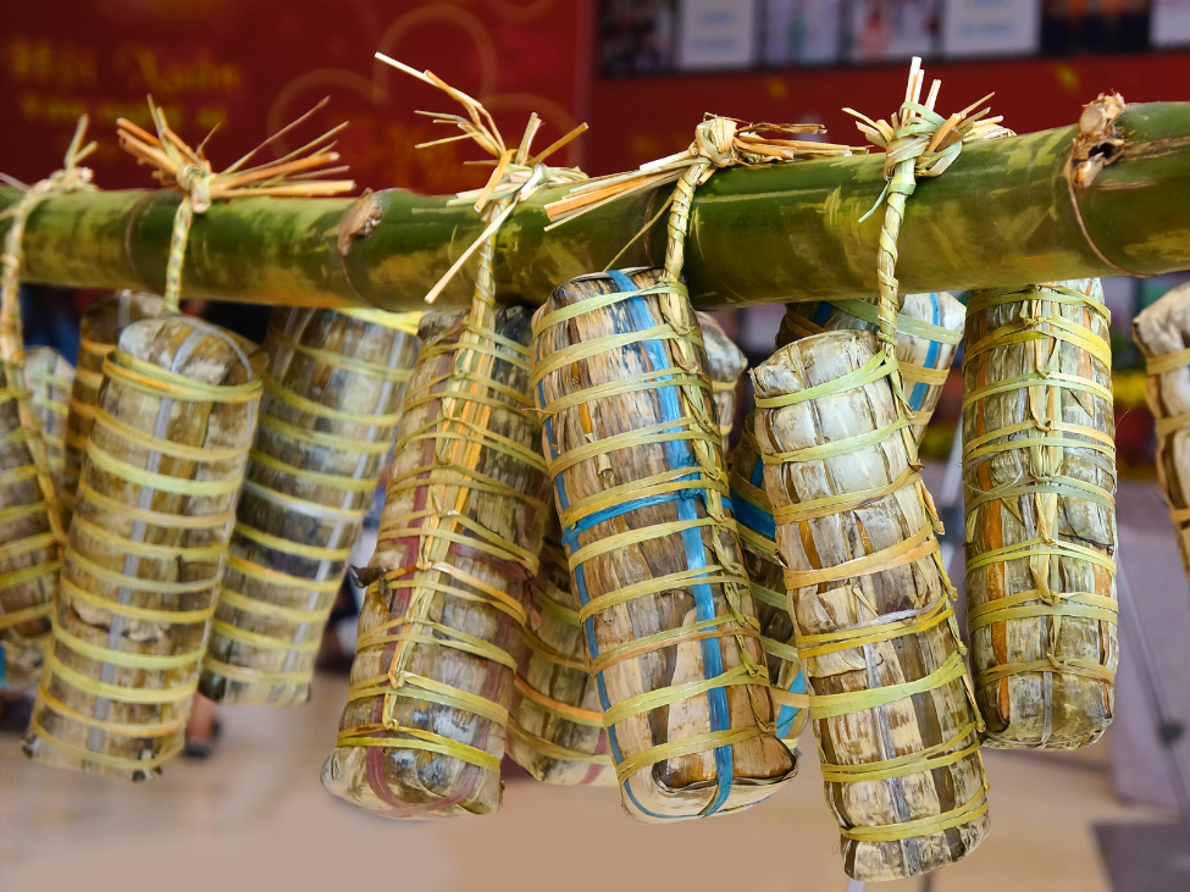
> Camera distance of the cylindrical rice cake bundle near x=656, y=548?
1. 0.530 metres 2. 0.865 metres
2. 0.865 metres
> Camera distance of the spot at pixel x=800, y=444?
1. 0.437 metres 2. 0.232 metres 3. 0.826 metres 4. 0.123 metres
3. 0.826 metres
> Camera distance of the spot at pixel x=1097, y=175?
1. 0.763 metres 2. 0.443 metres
1. 0.763 metres
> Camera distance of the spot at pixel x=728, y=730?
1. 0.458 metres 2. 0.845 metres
2. 0.845 metres
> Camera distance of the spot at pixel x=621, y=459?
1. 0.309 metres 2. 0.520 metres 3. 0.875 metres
3. 0.875 metres
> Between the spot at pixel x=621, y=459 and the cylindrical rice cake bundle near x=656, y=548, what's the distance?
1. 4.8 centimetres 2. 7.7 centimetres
1. 4.8 centimetres
